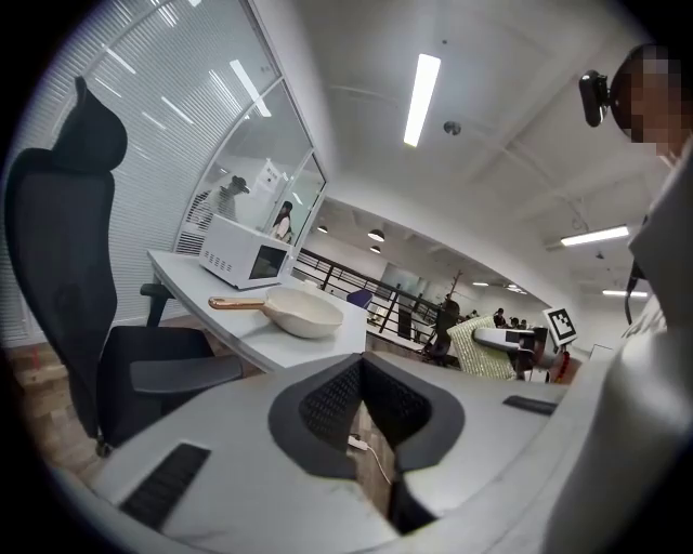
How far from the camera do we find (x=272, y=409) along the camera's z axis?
0.05 m

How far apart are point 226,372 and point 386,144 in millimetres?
3355

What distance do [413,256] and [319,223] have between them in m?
2.72

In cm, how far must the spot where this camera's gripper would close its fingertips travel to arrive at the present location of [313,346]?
42.6

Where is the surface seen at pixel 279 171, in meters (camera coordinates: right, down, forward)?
(-0.884, -1.194, 1.644)

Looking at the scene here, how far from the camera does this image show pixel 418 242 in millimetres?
4066

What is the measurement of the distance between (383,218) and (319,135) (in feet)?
5.71

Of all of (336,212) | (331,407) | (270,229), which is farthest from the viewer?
(336,212)

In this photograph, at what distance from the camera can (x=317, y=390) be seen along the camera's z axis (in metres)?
0.06

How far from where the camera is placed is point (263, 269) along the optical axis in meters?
0.74

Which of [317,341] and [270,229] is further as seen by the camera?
[270,229]

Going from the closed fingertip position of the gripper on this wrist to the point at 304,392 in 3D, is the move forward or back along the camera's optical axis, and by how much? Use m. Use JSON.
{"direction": "back", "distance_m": 0.049}

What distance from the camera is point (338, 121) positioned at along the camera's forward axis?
1.97 m

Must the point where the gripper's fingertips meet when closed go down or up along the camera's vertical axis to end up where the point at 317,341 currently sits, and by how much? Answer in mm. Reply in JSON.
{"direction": "down", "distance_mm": 180}

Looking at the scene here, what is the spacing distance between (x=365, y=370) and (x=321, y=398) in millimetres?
38

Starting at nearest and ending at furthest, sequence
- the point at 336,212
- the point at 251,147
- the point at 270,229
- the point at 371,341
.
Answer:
the point at 251,147, the point at 270,229, the point at 371,341, the point at 336,212

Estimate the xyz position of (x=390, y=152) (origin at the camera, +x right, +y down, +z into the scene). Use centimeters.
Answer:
(64.5, -220.8, 255.2)

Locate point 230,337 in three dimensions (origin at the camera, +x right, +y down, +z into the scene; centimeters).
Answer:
(-31.7, 16.5, 34.0)

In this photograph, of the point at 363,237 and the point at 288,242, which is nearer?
the point at 288,242

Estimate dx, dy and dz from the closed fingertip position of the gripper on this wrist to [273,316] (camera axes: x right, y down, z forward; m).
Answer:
(-0.238, 0.071, 0.314)

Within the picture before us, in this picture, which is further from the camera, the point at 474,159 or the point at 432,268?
the point at 432,268

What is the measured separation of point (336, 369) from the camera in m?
0.08

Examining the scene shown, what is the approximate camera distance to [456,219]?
275.8cm

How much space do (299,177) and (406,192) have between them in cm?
194.2

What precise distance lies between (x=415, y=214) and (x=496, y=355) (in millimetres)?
3058

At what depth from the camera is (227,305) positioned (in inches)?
10.72

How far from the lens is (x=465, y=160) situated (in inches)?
85.10
